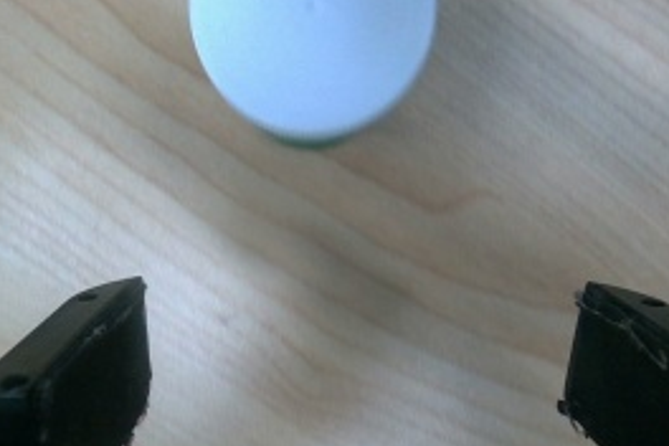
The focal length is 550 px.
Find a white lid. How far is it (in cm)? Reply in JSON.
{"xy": [310, 46], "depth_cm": 9.7}
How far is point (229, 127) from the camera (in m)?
0.142
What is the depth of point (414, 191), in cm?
14.5
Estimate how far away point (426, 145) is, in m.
0.143
